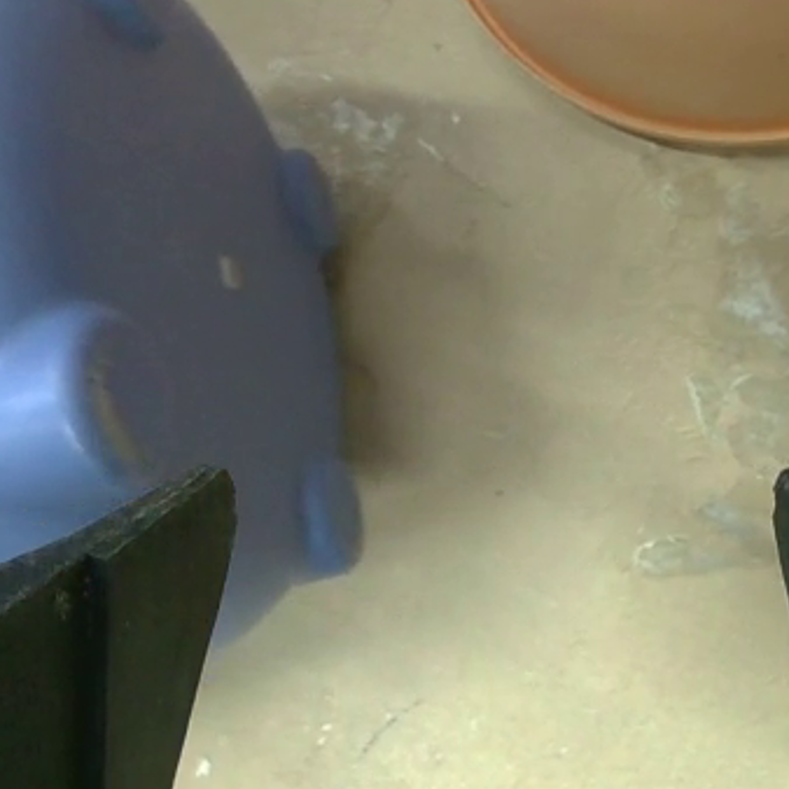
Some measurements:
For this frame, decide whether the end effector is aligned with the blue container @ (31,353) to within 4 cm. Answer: no
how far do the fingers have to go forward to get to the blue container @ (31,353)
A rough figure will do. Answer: 0.03 m
